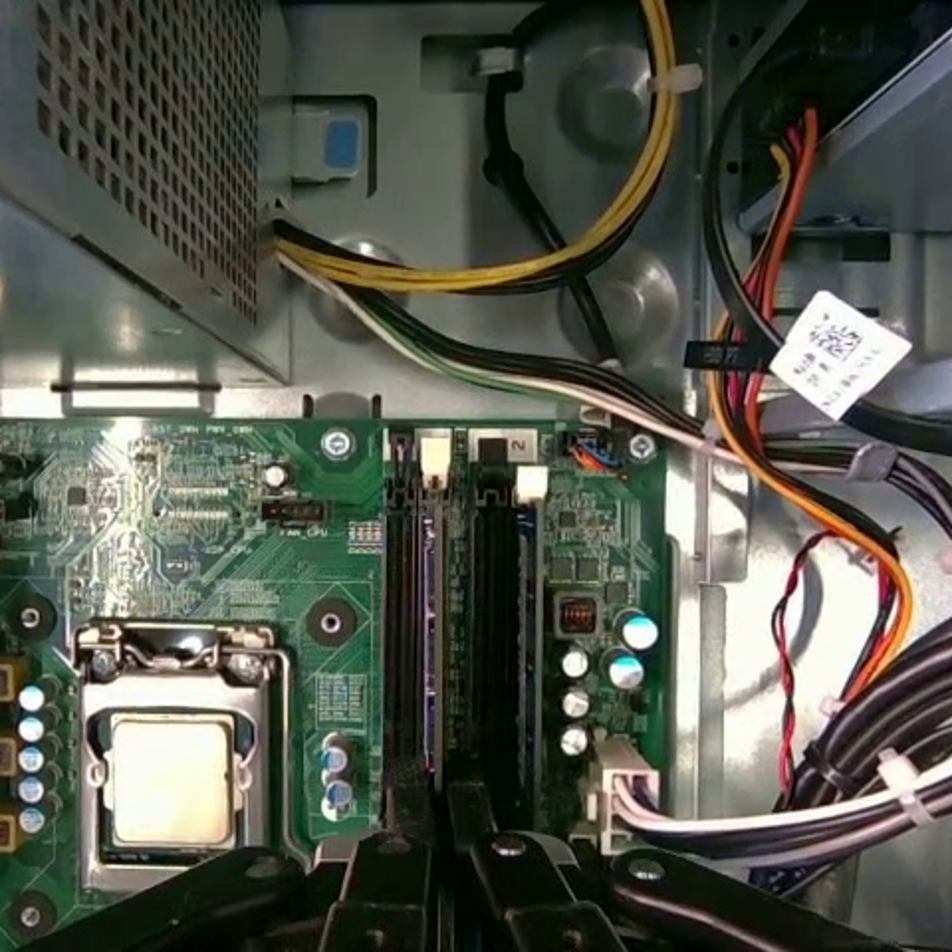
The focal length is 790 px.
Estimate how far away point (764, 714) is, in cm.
19.4
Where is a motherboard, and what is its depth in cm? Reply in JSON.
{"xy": [76, 659], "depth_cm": 19.0}
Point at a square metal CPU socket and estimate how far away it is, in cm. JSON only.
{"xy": [173, 798], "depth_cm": 18.7}
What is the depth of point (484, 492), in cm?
18.2
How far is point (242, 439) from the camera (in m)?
0.19
